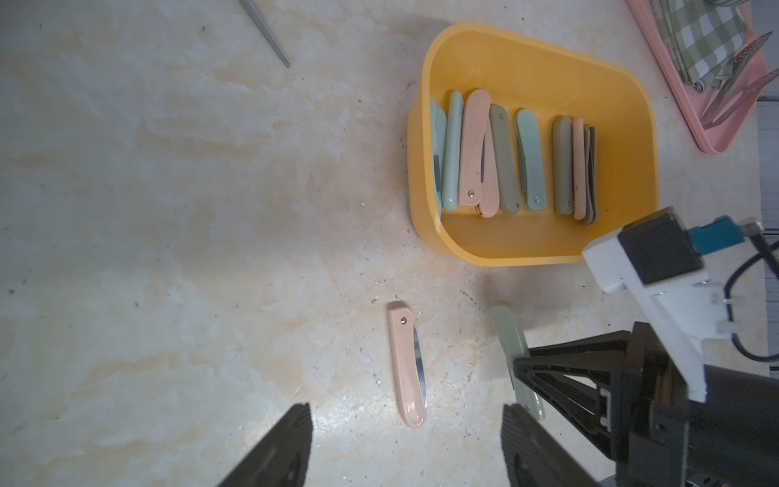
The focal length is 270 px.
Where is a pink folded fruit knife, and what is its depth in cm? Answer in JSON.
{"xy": [406, 366], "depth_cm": 23.1}
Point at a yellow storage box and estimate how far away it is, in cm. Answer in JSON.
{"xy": [425, 84], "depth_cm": 18.6}
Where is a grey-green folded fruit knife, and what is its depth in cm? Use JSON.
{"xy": [507, 333], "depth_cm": 23.9}
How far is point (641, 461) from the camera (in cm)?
14.3
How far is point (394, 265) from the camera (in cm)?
24.1
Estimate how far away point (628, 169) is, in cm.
26.5
